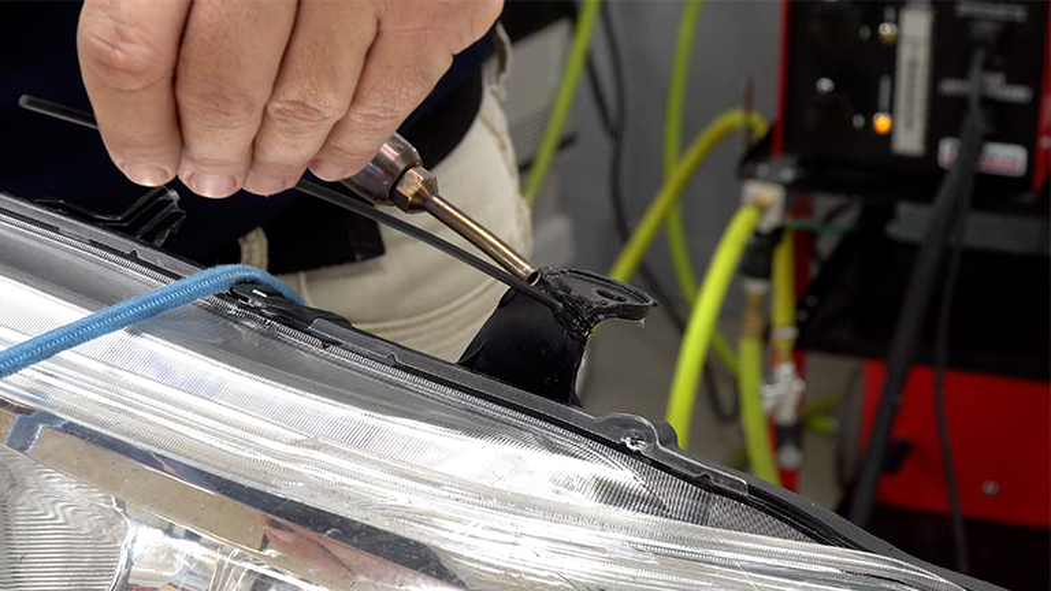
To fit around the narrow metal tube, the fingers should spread 4 millimetres.
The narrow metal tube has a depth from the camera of 378 millimetres.
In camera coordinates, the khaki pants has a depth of 516 millimetres.
